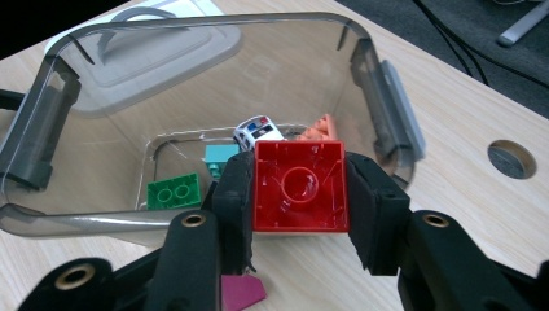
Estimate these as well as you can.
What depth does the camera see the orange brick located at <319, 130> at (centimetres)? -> 26.0 cm
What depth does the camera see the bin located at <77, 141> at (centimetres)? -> 21.6 cm
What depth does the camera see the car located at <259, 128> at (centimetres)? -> 27.1 cm
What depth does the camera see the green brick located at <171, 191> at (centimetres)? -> 26.0 cm
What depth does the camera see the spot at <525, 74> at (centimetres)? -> 123.6 cm
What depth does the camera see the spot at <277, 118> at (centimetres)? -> 32.8 cm
